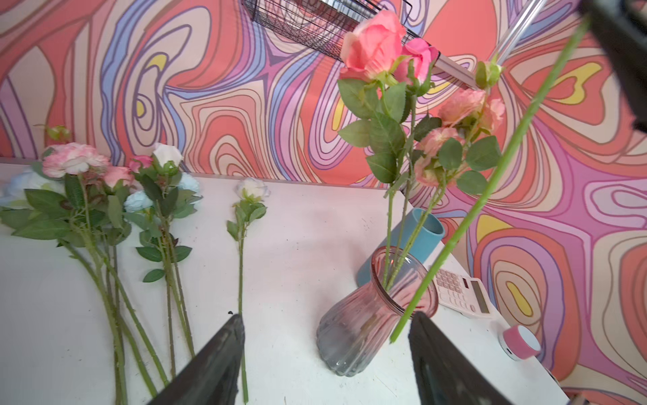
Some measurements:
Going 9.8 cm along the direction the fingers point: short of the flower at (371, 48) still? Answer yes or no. yes
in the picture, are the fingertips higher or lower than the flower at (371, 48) lower
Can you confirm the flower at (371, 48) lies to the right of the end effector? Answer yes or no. yes
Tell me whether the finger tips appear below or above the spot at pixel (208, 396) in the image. above
